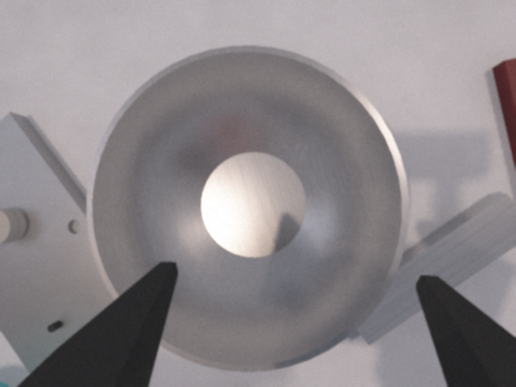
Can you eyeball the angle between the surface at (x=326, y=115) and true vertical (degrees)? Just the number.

32

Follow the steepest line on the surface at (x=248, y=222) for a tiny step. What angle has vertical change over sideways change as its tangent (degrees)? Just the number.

0

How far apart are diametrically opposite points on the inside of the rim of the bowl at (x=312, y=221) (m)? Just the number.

0.15

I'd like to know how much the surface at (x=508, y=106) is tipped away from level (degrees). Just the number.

89

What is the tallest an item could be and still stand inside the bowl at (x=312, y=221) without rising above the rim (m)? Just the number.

0.06

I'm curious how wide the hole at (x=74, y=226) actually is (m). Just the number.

0.01

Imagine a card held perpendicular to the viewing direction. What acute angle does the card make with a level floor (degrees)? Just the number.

6

